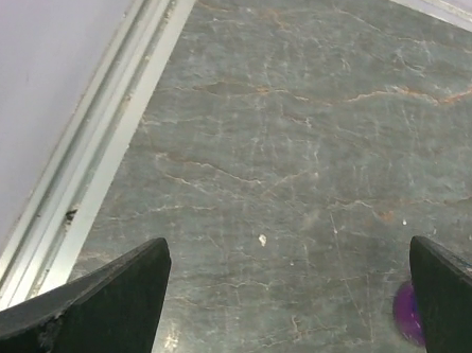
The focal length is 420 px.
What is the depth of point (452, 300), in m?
0.108
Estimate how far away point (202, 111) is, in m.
0.413
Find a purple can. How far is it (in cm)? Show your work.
Pixel: (406, 316)
Edge pixels: (400, 286), (412, 343)
Apparent size = √((412 − 400)² + (343 − 286)²) = 58 px
True size ≈ 5.2 cm
Depth = focal length × true size ÷ apparent size = 420 × 5.2 ÷ 58 = 37.7 cm
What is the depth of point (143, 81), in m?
0.414
